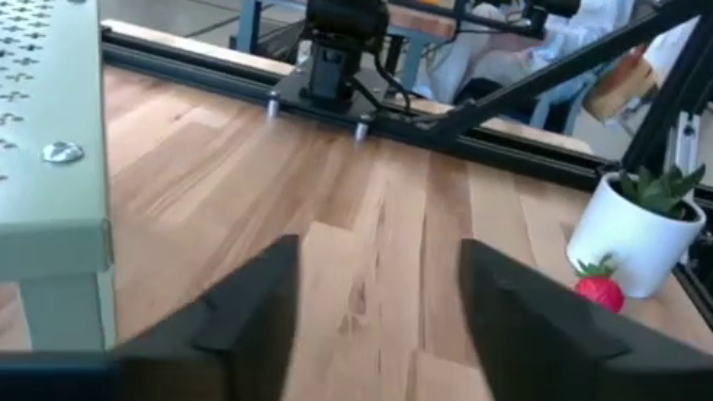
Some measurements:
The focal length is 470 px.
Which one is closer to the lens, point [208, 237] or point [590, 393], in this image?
Looks like point [590, 393].
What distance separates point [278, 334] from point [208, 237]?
Roughly 26.5 cm in a straight line.
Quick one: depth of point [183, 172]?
Its depth is about 39.8 cm.
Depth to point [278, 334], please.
The depth is 8.3 cm.
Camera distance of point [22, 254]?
Point [22, 254] sits about 8.7 cm away.
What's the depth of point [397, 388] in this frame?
The depth is 26.0 cm.
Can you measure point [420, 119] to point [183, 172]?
They're about 27.6 cm apart.
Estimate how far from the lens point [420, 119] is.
Roughly 54.6 cm.
